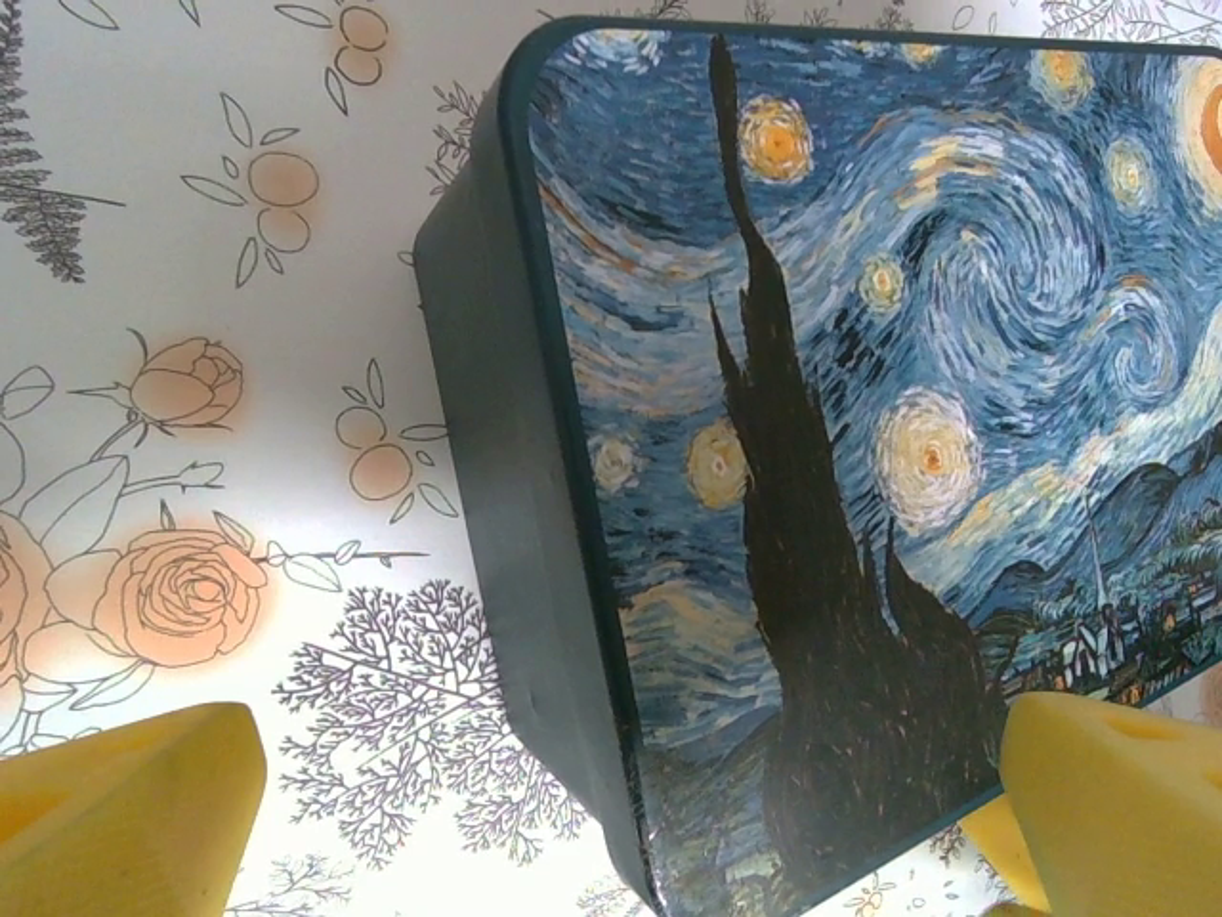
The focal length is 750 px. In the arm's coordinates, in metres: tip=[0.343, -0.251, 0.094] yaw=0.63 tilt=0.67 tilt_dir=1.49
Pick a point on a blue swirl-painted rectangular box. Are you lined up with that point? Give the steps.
Blue swirl-painted rectangular box: pixel (825, 329)
Spot straight below the gripper: (621, 725)
Gap right in the picture ≈ 0.033 m
Gap up in the picture ≈ 0.054 m
Picture right, in the arm's axes = (cos(yaw), sin(yaw)) = (cos(0.63), sin(0.63)) = (0.808, 0.589)
Picture up, in the arm's axes = (-sin(yaw), cos(yaw)) = (-0.589, 0.808)
Move = gap right * picture right + gap up * picture up = 0.033 * (0.808, 0.589) + 0.054 * (-0.589, 0.808) = (-0.005, 0.063) m
Target = tip + move = (0.343, -0.251) + (-0.005, 0.063) = (0.338, -0.188) m
Length of the move = sqrt((-0.005)^2 + 0.063^2) = 0.063 m
Lined up (within 0.02 m)? 0.063 >= 0.02, so no
